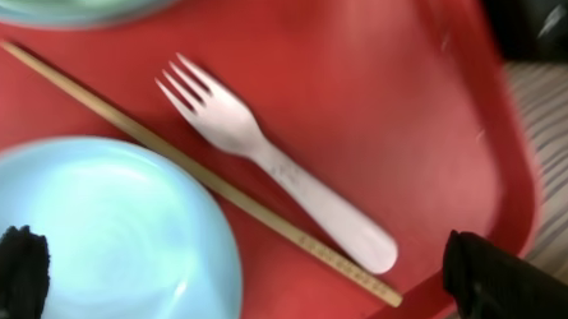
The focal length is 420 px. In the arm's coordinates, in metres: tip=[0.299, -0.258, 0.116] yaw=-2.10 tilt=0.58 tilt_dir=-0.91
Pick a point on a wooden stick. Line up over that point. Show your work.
Wooden stick: pixel (204, 183)
Going straight down, the gripper lands at: (198, 199)
Offset right in the picture ≈ 0.005 m
Offset up in the picture ≈ 0.006 m
Picture right, in the arm's axes = (cos(yaw), sin(yaw)) = (cos(-2.10), sin(-2.10)) = (-0.505, -0.863)
Picture up, in the arm's axes = (-sin(yaw), cos(yaw)) = (0.863, -0.505)
Move = offset right · picture right + offset up · picture up = 0.005 · (-0.505, -0.863) + 0.006 · (0.863, -0.505) = (0.003, -0.007) m
New position = tip + move = (0.299, -0.258) + (0.003, -0.007) = (0.302, -0.265) m
Distance to move = √(0.003² + (-0.007)²) = 0.008 m
Lined up to begin with (within 0.02 m)? 0.008 < 0.02, so yes
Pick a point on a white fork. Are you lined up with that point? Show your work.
White fork: pixel (275, 166)
Going straight down, the gripper lands at: (198, 199)
Offset right in the picture ≈ 0.039 m
Offset up in the picture ≈ 0.015 m
Picture right, in the arm's axes = (cos(yaw), sin(yaw)) = (cos(-2.10), sin(-2.10)) = (-0.505, -0.863)
Picture up, in the arm's axes = (-sin(yaw), cos(yaw)) = (0.863, -0.505)
Move = offset right · picture right + offset up · picture up = 0.039 · (-0.505, -0.863) + 0.015 · (0.863, -0.505) = (-0.007, -0.041) m
New position = tip + move = (0.299, -0.258) + (-0.007, -0.041) = (0.292, -0.299) m
Distance to move = √((-0.007)² + (-0.041)²) = 0.042 m
Lined up (within 0.02 m)? 0.042 ≥ 0.02, so no
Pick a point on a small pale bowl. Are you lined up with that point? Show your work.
Small pale bowl: pixel (84, 243)
Going straight down, the gripper lands at: (198, 199)
Offset right in the picture ≈ -0.050 m
Offset up in the picture ≈ -0.021 m
Picture right, in the arm's axes = (cos(yaw), sin(yaw)) = (cos(-2.10), sin(-2.10)) = (-0.505, -0.863)
Picture up, in the arm's axes = (-sin(yaw), cos(yaw)) = (0.863, -0.505)
Move = offset right · picture right + offset up · picture up = -0.050 · (-0.505, -0.863) + (-0.021) · (0.863, -0.505) = (0.007, 0.054) m
New position = tip + move = (0.299, -0.258) + (0.007, 0.054) = (0.306, -0.204) m
Distance to move = √(0.007² + 0.054²) = 0.054 m
Lined up (within 0.02 m)? 0.054 ≥ 0.02, so no
